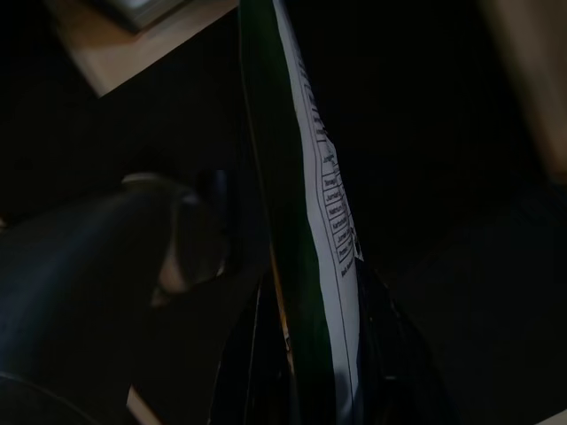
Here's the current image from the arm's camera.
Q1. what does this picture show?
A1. a dim close-up of a thin green and white packet with printed text, seen edge-on against a very dark background.

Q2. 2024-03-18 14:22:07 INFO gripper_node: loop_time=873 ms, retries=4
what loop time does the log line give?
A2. 873 ms

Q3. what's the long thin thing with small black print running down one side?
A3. some kind of packet, seen edge-on

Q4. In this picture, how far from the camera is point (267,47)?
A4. 7.5 centimetres.

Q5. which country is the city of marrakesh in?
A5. morocco

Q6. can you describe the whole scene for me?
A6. it's a very dark view with a narrow green and white printed packet running from the top to the bottom near the middle. there's a blurry, dark rounded shape on the left, and pale tan surfaces show at the top left and top right. most of the rest is too dark to make out.

